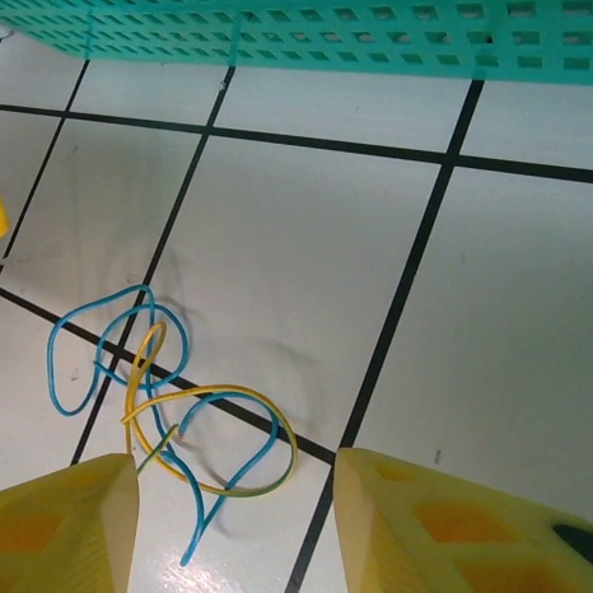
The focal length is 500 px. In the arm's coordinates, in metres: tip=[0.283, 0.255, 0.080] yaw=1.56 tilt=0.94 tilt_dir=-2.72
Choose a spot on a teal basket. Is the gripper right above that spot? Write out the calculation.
Teal basket: at (537, 32)
Spot straight below the gripper: (348, 477)
Gap right in the image ≈ 0.069 m
Gap up in the image ≈ 0.098 m
Image right, in the arm's axes = (cos(yaw), sin(yaw)) = (cos(1.56), sin(1.56)) = (0.011, 1.000)
Image up, in the arm's axes = (-sin(yaw), cos(yaw)) = (-1.000, 0.011)
Move = gap right × image right + gap up × image up = 0.069 × (0.011, 1.000) + 0.098 × (-1.000, 0.011) = (-0.097, 0.070) m
Goal = tip + move = (0.283, 0.255) + (-0.097, 0.070) = (0.186, 0.325) m
Length of the move = √((-0.097)² + 0.070²) = 0.120 m
Lined up (within 0.02 m)? 0.120 ≥ 0.02, so no
